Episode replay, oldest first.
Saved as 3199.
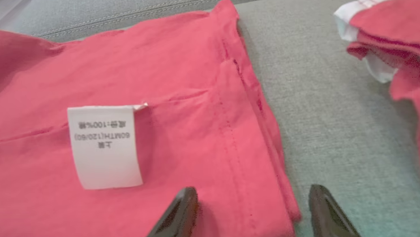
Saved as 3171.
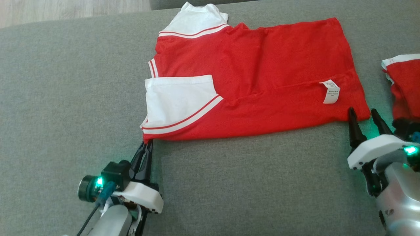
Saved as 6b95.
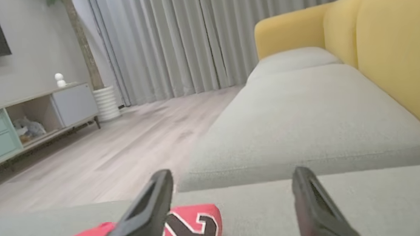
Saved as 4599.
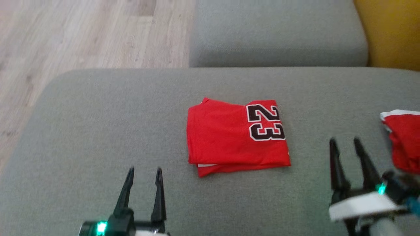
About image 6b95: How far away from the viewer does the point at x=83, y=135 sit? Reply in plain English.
303.4 cm or so.
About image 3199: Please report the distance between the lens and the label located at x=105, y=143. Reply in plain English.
That's 11.8 cm.
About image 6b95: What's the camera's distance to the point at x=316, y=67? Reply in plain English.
Somewhere near 138.9 cm.
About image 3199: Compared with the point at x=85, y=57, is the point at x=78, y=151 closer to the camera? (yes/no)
Yes.
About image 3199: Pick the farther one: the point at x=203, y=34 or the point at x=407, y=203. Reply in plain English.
My answer is the point at x=203, y=34.
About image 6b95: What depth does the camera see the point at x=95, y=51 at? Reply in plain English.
Close to 399.3 cm.
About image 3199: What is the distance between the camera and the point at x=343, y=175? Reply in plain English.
10.7 cm from the camera.
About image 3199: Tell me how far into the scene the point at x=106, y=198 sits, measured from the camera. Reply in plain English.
It's roughly 12.0 cm from the lens.
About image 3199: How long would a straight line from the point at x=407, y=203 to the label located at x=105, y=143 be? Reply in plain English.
About 12.1 cm apart.
